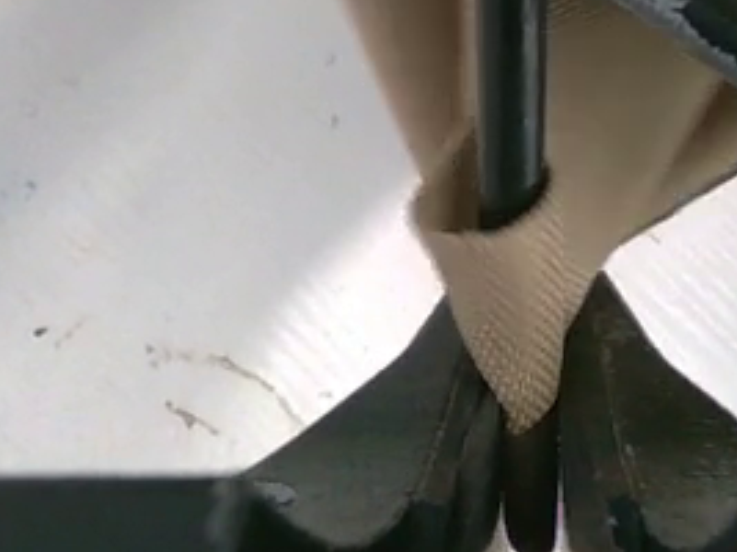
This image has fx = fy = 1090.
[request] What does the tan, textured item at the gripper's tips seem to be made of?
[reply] Woven fabric
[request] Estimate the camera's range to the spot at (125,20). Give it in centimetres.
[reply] It's 28.5 cm away.
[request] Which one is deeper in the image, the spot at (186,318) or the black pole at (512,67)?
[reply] The spot at (186,318) is the farther one.
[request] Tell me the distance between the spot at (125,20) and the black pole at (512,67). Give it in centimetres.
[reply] Best guess: 20.5 cm.
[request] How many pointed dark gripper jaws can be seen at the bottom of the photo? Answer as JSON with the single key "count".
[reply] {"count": 2}
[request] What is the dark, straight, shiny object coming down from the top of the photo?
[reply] A black pole
